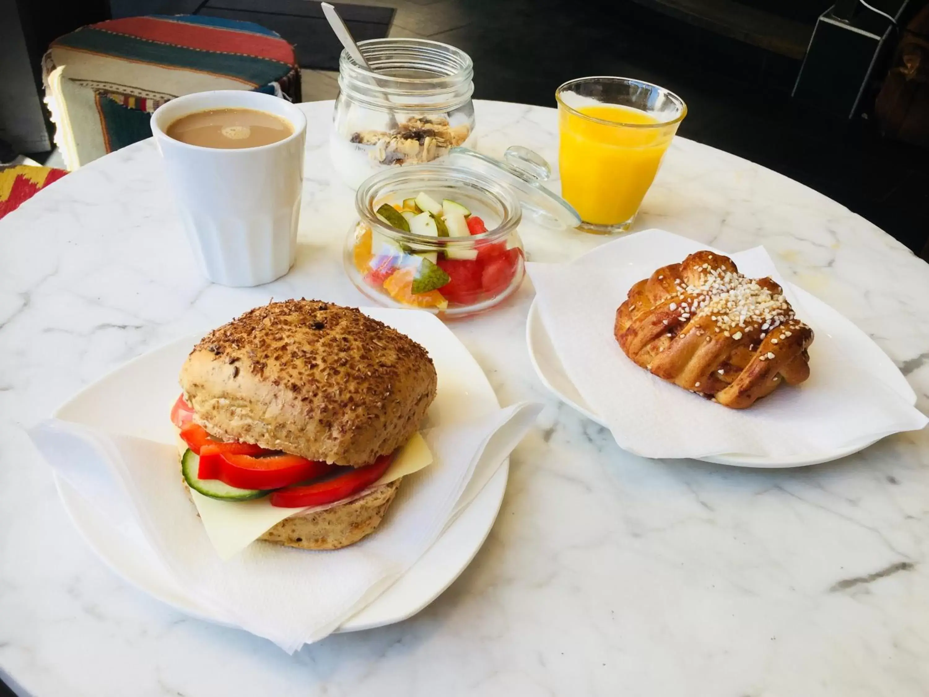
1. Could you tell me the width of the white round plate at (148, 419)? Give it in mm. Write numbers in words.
two hundred millimetres
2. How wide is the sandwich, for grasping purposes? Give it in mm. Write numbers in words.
one hundred eight millimetres
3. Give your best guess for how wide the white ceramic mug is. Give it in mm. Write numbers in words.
sixty-nine millimetres
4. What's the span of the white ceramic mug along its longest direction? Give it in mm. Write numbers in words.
one hundred six millimetres
